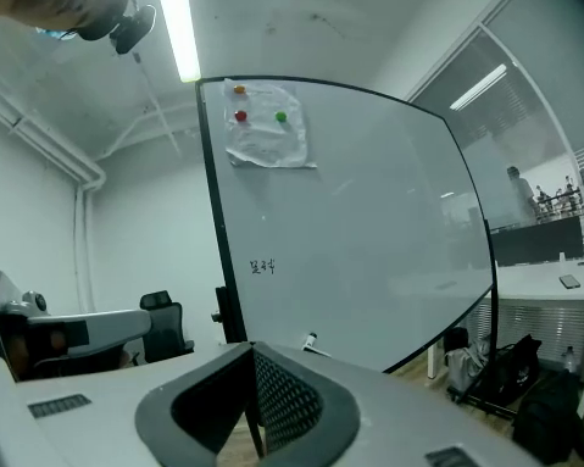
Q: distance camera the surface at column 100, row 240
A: 163.2 centimeters
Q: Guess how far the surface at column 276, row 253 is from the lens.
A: 36.9 centimeters
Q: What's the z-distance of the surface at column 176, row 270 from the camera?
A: 190.2 centimeters
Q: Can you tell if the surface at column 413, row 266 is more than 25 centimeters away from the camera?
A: yes
